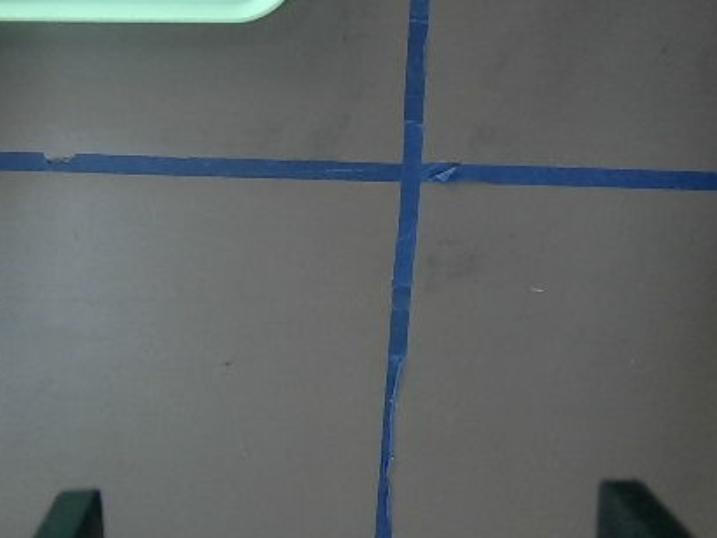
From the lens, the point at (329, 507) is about 48.2 cm away.
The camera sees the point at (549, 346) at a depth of 46.3 cm.
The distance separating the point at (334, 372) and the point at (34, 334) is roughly 16.7 cm.
